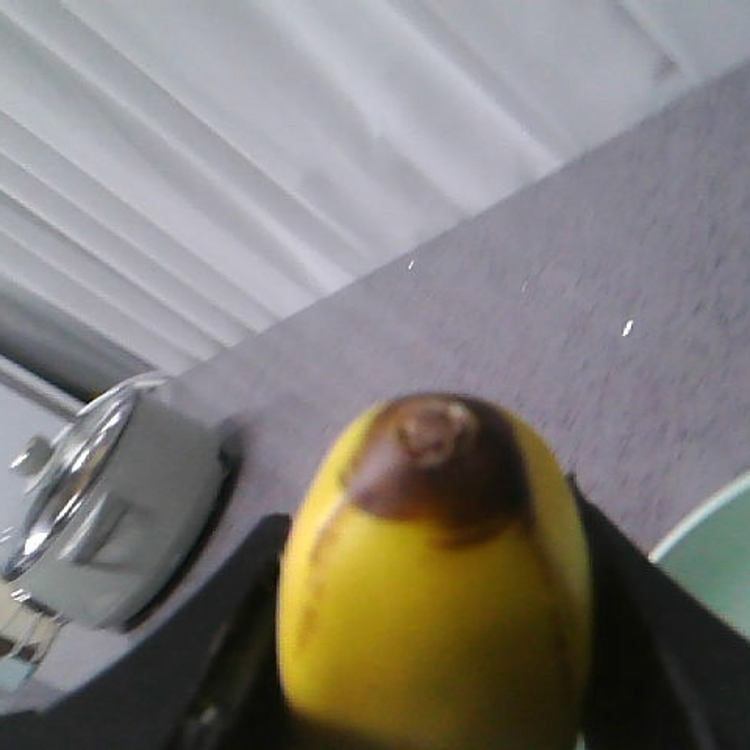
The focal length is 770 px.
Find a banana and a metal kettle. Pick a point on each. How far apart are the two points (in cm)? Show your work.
Banana: pixel (436, 580), depth: about 7.2 cm
Metal kettle: pixel (94, 517), depth: about 76.4 cm
Offset across the image: about 34.7 cm
Depth offset = 76.4 - 7.2 = 69.2 cm
Distance = sqrt(offset across the image^2 + depth offset^2) = sqrt(34.7^2 + 69.2^2) = 77.4 cm
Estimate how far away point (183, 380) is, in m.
1.386
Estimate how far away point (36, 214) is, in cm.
111.6
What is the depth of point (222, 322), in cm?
120.3
